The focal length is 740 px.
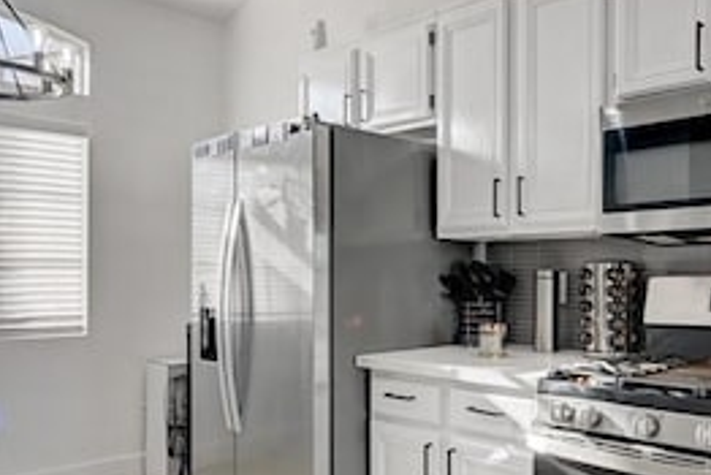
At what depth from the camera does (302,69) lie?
4.05m

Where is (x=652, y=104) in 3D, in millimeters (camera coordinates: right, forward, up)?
(916, 2153, 418)

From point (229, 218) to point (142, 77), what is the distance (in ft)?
7.43

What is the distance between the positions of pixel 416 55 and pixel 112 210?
8.37 feet

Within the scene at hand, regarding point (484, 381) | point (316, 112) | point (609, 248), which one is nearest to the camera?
point (484, 381)

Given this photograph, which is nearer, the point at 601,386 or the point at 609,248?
the point at 601,386

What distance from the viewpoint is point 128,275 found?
16.6 ft

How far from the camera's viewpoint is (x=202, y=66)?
17.8 feet

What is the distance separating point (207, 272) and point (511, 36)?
163 centimetres

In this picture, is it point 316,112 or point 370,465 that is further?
point 316,112

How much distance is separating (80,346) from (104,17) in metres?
1.96

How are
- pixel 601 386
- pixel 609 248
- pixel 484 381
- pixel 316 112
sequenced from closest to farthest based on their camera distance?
pixel 601 386 < pixel 484 381 < pixel 609 248 < pixel 316 112

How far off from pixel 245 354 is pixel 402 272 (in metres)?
0.71

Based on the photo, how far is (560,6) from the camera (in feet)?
8.36

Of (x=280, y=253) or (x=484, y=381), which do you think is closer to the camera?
(x=484, y=381)

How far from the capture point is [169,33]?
532 cm

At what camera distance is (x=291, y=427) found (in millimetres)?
2904

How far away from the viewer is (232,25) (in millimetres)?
5454

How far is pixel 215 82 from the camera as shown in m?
5.48

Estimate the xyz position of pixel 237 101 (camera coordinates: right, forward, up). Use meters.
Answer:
(-0.70, 5.34, 0.88)

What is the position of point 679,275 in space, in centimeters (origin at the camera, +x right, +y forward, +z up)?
(114, 241, -13)

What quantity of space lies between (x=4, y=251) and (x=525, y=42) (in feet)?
10.8

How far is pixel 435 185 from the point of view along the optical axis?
3.10 m
